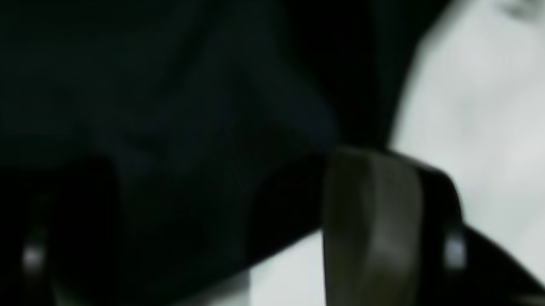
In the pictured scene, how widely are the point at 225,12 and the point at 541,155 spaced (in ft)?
0.440

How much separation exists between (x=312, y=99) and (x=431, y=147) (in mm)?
53

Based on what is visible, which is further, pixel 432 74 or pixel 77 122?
pixel 432 74

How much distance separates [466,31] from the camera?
0.209 meters

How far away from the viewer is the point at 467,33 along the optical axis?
0.210 meters

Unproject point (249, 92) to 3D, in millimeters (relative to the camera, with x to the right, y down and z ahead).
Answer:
(-7, -16, 167)

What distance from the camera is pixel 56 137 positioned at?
145mm

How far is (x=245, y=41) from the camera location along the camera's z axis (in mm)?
167

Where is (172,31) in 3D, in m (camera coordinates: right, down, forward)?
(-0.027, -0.032, 0.158)

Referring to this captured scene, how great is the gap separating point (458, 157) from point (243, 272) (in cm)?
8.8

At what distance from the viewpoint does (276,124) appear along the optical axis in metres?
0.170

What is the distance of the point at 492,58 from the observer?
0.214 metres

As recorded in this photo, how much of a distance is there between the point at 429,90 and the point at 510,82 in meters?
0.035

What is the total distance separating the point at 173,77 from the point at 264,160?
34mm

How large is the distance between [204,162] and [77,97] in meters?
0.038

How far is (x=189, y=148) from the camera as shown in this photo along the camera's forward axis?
159 mm

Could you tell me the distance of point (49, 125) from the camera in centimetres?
14.5

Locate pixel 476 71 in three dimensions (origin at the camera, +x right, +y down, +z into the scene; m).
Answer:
(0.070, -0.027, 0.211)

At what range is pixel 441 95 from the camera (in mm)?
205
